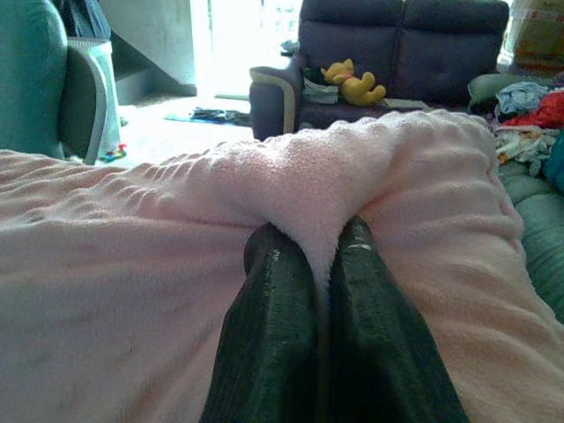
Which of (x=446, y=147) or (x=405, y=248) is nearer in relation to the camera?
(x=405, y=248)

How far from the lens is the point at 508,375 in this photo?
0.078m

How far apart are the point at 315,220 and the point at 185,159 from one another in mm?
109

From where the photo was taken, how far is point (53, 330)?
0.336 feet

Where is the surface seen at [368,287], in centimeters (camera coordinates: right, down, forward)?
(1.6, 1.4, 6.4)

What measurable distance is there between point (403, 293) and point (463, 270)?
0.151 feet

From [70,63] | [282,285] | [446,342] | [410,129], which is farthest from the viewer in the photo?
[70,63]

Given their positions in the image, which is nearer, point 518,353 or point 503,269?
point 518,353

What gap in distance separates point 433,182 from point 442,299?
0.152 feet

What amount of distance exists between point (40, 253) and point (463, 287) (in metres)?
0.125

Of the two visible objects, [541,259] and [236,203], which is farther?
[541,259]

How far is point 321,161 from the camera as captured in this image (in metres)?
0.087

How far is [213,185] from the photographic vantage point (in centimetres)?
10.8

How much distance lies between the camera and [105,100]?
2.240ft

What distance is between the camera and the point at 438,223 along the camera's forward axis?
0.377 ft

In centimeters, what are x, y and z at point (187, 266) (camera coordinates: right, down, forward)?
(-2.8, 1.7, 10.7)

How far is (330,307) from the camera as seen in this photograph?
68mm

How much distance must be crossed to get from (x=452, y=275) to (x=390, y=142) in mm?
48

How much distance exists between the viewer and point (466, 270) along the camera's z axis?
0.331ft

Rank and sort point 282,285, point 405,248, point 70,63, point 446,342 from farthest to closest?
1. point 70,63
2. point 405,248
3. point 446,342
4. point 282,285

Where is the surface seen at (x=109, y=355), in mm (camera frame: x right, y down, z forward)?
(-48, 41, 100)

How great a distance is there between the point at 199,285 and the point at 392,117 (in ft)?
0.322

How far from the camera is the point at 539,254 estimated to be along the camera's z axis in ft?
2.623
